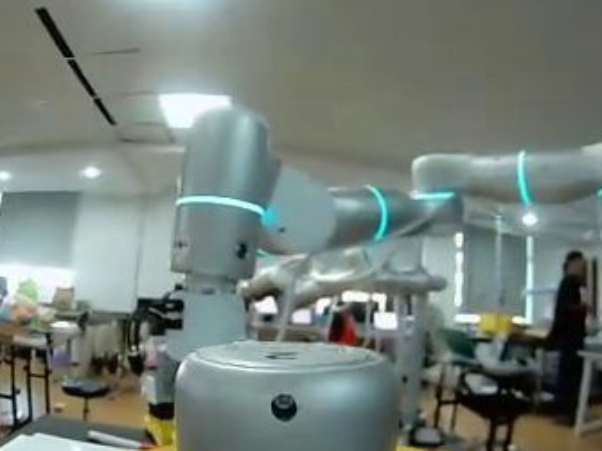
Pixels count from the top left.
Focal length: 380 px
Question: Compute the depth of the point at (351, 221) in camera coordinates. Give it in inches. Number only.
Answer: 23.5

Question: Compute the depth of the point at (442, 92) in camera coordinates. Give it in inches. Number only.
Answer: 107.2

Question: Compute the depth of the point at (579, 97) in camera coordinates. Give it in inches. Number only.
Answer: 90.1

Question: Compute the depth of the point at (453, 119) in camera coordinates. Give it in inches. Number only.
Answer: 122.0

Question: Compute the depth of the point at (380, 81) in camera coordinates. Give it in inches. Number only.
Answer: 106.8

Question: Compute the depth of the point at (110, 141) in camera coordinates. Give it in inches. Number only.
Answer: 145.8

